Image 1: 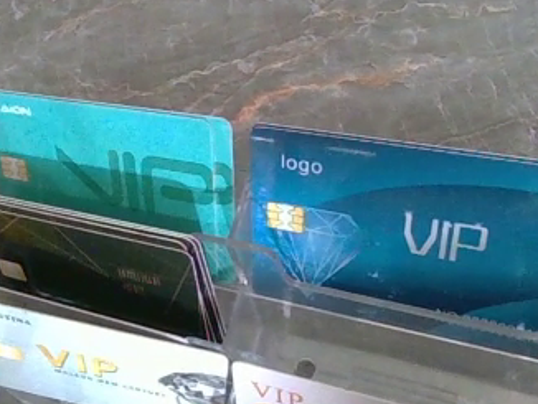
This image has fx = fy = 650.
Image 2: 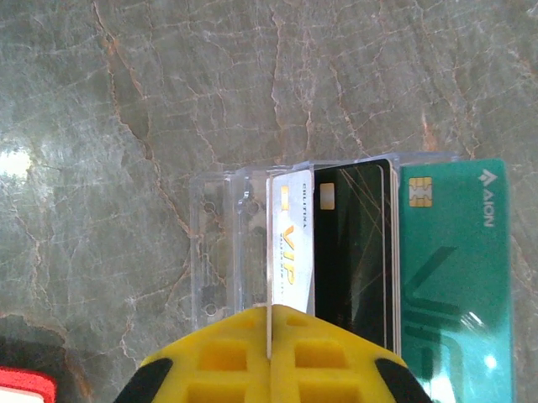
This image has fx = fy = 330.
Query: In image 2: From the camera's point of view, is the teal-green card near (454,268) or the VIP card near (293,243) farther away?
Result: the VIP card
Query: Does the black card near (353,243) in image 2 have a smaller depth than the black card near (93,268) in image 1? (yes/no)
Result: yes
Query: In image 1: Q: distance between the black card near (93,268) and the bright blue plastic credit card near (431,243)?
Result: 10.3 cm
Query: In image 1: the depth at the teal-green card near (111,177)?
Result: 19.7 cm
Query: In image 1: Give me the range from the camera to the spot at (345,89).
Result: 30.9 cm
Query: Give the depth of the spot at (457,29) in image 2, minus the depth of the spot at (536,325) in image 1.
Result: 5.5 cm
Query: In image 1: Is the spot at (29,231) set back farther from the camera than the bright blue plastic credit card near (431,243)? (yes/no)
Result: yes
